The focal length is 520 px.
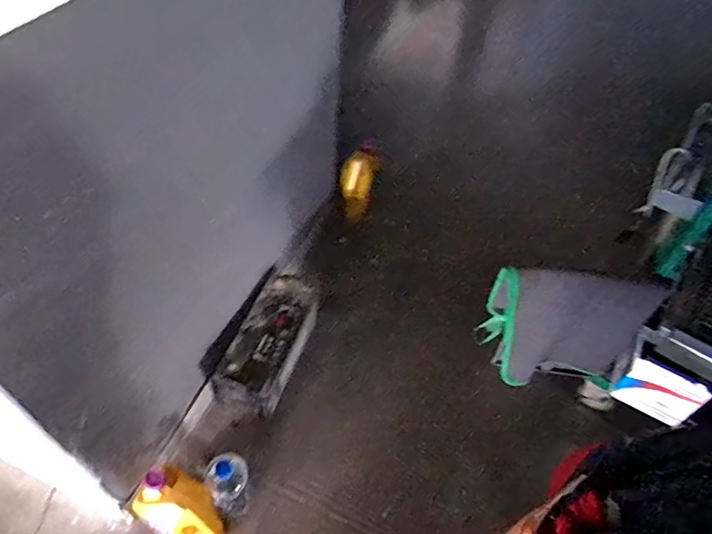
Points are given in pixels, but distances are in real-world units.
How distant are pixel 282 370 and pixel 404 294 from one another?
44.9cm

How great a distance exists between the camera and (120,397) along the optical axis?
132.8cm

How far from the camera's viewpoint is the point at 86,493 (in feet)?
4.503

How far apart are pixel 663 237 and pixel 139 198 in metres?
1.300

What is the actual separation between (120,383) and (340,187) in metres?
1.040

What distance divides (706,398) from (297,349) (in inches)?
43.39

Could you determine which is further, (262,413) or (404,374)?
(404,374)

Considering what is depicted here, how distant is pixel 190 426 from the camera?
1.473 m

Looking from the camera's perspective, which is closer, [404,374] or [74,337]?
[74,337]

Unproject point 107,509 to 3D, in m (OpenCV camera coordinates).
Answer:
(-0.663, 0.645, 1.377)

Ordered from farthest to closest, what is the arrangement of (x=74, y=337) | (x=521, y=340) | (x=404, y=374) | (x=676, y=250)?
(x=404, y=374) > (x=521, y=340) > (x=74, y=337) > (x=676, y=250)

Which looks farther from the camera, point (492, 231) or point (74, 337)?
point (492, 231)

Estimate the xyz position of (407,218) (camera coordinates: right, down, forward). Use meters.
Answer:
(0.189, -0.176, 1.889)

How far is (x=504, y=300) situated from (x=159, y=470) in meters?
0.934

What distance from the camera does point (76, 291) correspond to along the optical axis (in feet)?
4.171

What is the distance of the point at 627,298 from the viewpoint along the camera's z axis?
1241 millimetres

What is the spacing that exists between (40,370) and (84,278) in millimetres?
239

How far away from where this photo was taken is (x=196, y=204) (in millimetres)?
1517

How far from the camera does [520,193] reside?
1.501m

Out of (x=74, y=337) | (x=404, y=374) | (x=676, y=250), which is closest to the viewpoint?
(x=676, y=250)

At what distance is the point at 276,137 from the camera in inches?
63.73

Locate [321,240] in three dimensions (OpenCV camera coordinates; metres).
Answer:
(-0.127, -0.095, 1.875)

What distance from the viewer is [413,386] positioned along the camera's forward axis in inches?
66.87
